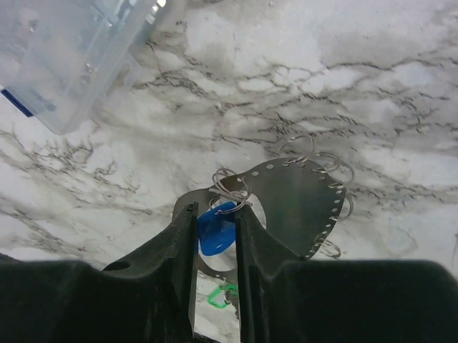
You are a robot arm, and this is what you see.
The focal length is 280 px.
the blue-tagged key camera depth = 5.5 inches
